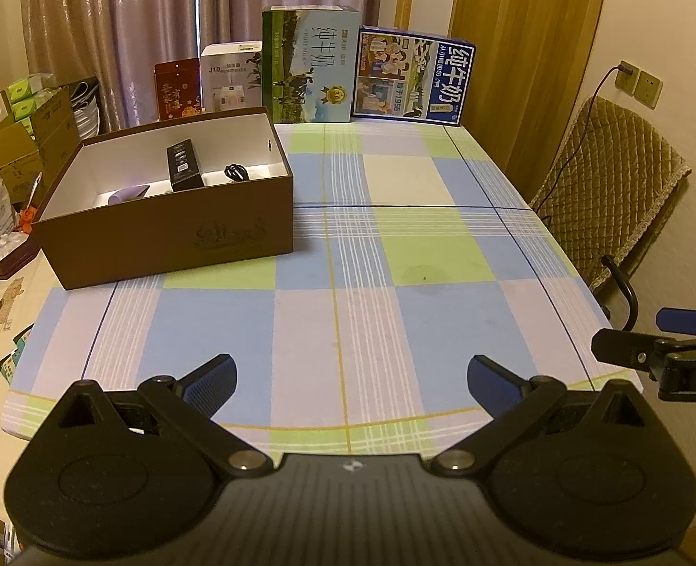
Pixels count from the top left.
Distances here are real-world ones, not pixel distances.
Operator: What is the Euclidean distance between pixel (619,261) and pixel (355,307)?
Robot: 30.5 inches
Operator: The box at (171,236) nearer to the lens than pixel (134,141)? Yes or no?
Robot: Yes
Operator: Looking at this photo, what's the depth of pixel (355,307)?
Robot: 16.0 inches
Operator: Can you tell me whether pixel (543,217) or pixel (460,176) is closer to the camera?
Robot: Pixel (460,176)
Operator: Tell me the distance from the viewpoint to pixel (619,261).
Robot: 28.7 inches
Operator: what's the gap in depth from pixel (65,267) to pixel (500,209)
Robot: 9.0 inches
